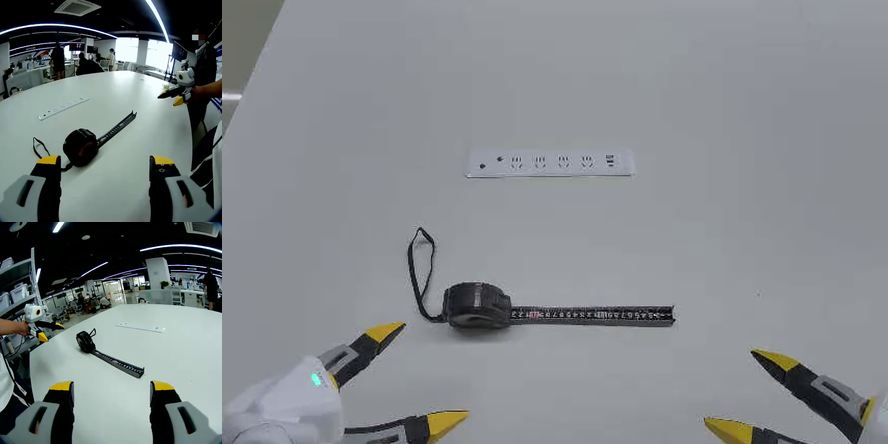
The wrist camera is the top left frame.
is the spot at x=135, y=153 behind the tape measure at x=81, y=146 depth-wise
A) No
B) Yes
B
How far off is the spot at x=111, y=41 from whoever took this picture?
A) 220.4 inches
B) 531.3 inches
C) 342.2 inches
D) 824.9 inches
A
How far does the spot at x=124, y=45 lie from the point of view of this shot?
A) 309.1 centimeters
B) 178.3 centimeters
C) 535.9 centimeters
C
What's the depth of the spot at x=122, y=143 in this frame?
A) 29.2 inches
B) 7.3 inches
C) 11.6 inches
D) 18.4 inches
C
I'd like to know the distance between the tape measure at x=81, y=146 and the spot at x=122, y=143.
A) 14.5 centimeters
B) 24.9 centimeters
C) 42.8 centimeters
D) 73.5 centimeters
A
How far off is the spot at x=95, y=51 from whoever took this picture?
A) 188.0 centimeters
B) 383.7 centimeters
B
